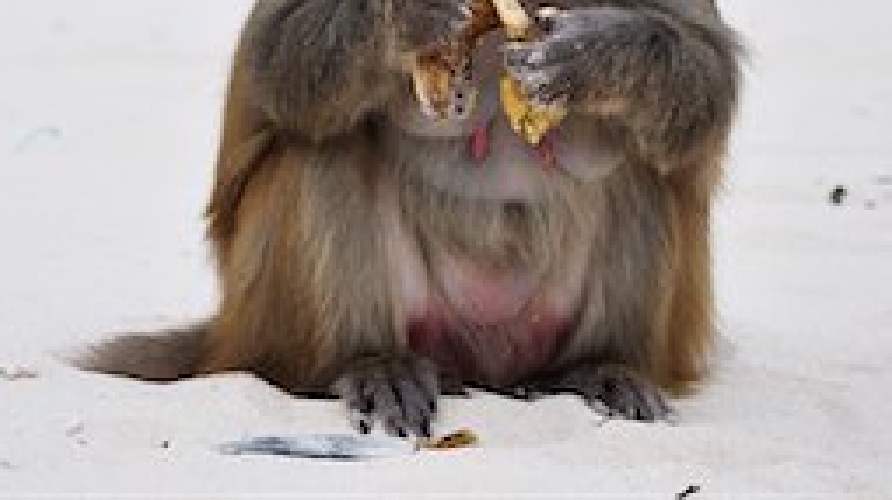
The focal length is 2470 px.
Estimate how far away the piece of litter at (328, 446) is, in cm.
414.5
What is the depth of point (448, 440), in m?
4.238
